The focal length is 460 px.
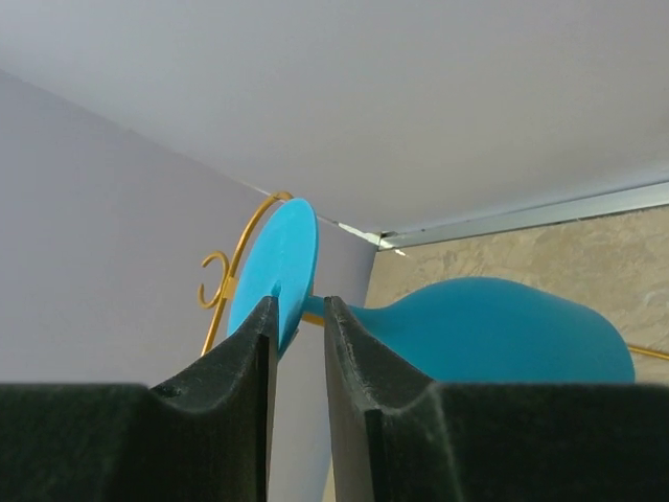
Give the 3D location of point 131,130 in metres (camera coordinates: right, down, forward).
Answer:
(-0.253, -0.150, 0.549)

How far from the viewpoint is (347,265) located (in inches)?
28.56

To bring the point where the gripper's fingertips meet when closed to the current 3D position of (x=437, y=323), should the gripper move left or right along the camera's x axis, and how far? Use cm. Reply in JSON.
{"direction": "right", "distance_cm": 5.3}

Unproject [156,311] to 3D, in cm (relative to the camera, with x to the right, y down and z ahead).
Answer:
(-22.4, 7.5, 55.4)

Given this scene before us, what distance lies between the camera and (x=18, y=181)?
1.578 ft

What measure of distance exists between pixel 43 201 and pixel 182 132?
17.6 cm

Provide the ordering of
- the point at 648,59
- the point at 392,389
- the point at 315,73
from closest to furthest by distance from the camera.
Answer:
the point at 392,389
the point at 648,59
the point at 315,73

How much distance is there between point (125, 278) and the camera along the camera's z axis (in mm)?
538

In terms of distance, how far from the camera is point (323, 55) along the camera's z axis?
349 mm

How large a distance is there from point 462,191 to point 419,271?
0.454ft

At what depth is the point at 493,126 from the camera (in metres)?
0.392

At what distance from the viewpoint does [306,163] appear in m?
0.535

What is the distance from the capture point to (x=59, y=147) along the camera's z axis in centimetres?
50.6

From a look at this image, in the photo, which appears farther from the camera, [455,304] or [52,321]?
[52,321]

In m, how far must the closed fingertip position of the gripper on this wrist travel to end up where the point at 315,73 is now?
0.276

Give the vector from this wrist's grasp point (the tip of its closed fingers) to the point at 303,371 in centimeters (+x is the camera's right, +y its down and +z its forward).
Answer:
(-3.5, 15.9, 51.2)

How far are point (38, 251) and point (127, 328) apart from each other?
0.435 ft

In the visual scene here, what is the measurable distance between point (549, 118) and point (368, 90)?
0.144 meters

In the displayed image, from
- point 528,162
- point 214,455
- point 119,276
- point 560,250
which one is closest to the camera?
point 214,455

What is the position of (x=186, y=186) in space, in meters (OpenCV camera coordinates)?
(-0.197, -0.085, 0.592)

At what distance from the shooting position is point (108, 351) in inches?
20.38

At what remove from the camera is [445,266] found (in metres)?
0.587

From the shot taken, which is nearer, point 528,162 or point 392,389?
point 392,389

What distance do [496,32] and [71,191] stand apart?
1.538ft

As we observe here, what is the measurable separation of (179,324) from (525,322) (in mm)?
469

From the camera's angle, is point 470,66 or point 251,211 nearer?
point 470,66

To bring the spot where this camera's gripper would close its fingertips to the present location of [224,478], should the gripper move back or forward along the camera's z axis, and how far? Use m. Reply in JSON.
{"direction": "back", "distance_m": 0.092}
